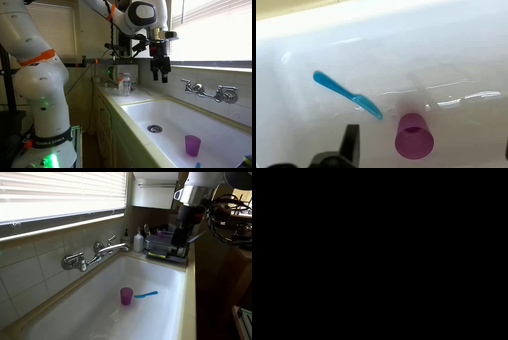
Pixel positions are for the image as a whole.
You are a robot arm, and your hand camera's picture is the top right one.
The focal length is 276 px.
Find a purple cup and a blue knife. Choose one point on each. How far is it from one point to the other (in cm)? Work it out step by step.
Purple cup: pixel (414, 134), depth ≈ 55.0 cm
Blue knife: pixel (346, 94), depth ≈ 59.1 cm
Difference across the image ≈ 16.3 cm
Depth difference = 59.1 - 55.0 = 4.1 cm
Total distance = √(difference across the image² + depth difference²) = √(16.3² + 4.1²) = 16.8 cm
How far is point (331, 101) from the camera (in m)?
0.600
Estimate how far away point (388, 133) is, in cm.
62.8
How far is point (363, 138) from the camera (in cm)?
63.6
